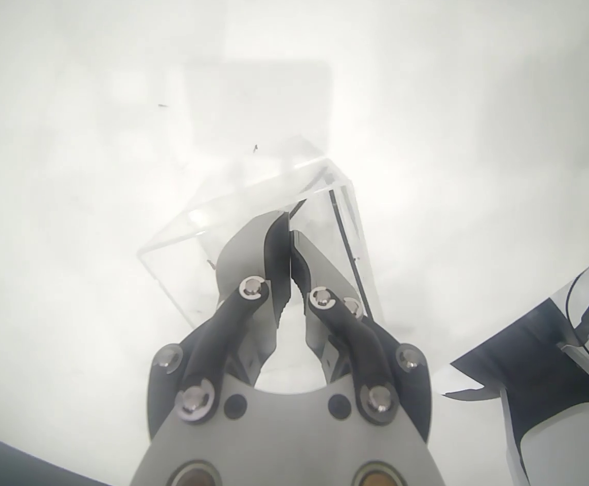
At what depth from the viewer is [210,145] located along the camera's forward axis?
0.13 meters

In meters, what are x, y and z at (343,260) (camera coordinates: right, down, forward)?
(0.032, 0.011, 0.160)

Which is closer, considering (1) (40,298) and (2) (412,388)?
(2) (412,388)

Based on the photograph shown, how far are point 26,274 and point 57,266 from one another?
1.18 inches

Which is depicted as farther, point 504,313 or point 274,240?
point 504,313

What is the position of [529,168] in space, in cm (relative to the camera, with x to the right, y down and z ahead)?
(13.3, -4.2, 13.2)

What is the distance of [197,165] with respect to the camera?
0.13m

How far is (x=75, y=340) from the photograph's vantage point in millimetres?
197

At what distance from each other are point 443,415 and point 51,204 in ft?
7.48

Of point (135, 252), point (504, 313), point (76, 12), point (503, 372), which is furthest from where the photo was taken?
point (503, 372)

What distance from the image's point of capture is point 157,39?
103 millimetres

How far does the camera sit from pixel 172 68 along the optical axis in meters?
0.11

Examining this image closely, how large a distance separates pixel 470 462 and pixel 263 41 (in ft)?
10.43

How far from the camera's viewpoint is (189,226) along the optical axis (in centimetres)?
14.7

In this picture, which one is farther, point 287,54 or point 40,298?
point 40,298

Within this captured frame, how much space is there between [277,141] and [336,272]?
7.2cm

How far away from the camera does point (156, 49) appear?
10.5cm

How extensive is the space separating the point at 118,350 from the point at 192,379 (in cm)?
19.6

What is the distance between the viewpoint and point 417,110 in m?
0.12

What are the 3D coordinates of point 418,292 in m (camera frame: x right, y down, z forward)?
(0.087, 0.035, 0.173)

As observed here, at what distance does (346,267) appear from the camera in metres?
0.16

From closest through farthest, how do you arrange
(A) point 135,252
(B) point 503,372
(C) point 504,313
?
(A) point 135,252, (C) point 504,313, (B) point 503,372

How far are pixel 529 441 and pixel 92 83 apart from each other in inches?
25.58
